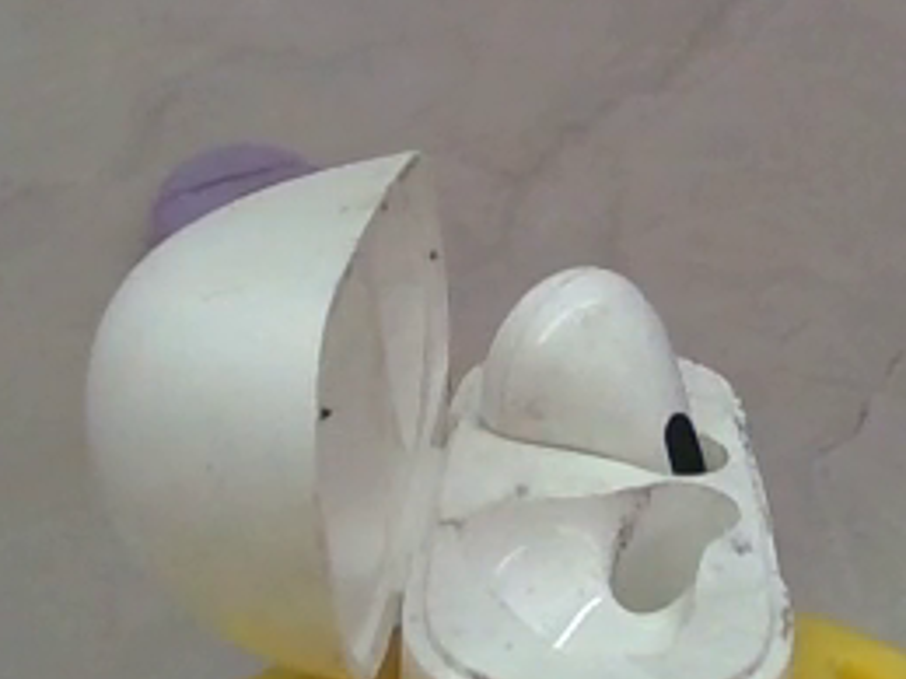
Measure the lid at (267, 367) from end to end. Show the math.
True size ≈ 2.6 cm
Edge pixels: (267, 190), (267, 656)
Size in the image = 656 - 190 = 466 px
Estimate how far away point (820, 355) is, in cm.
38.1
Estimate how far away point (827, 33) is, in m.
0.493
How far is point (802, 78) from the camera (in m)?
0.472
